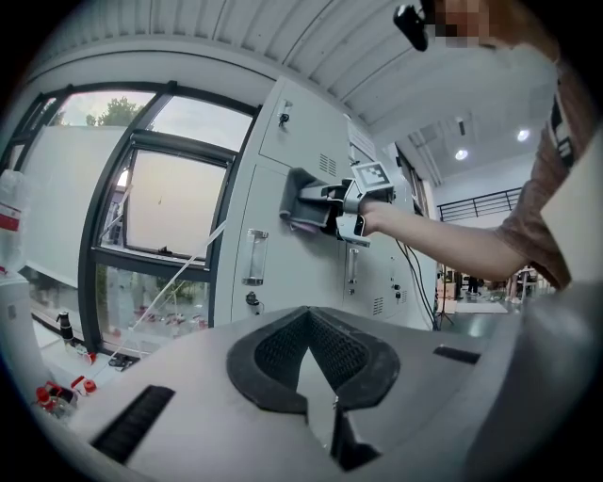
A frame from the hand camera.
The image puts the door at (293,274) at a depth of 308 mm.
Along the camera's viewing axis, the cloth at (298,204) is 306 mm out.
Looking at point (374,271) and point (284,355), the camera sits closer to point (284,355).
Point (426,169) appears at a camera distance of 4004 mm.
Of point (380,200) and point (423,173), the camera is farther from point (423,173).
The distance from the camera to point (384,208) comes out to 242 mm.
